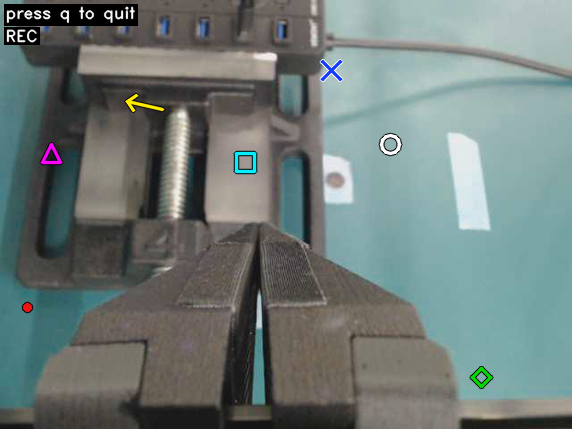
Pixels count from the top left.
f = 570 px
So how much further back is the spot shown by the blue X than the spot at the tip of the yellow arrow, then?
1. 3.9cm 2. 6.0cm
2.
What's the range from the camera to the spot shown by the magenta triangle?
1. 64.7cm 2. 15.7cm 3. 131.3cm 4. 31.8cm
4.
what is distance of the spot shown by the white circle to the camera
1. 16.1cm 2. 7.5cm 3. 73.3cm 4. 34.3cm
4.
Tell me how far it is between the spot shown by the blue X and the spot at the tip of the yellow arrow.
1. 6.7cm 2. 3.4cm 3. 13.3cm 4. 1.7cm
3.
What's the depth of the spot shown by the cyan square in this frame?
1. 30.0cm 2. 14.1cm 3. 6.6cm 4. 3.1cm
1.
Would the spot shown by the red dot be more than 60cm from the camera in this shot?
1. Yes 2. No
2.
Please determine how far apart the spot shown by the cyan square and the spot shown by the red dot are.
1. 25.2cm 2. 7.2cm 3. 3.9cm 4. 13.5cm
4.
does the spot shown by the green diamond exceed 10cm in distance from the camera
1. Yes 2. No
1.
